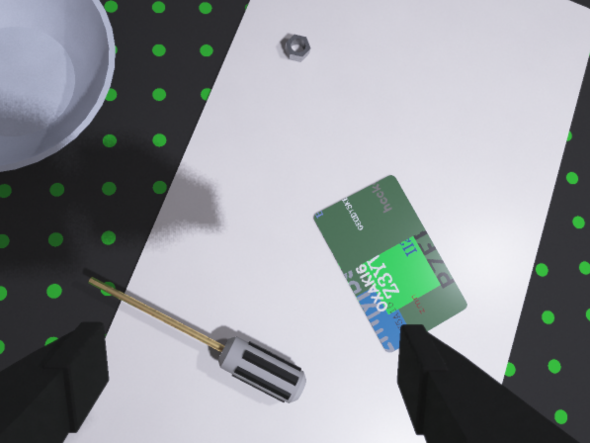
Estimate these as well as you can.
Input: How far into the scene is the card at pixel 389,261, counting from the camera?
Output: 28.0cm.
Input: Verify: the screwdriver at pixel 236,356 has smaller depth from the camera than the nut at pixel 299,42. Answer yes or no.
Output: Yes.
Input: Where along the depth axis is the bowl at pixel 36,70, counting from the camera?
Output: 27.3cm.
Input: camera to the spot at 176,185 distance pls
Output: 27.4cm.
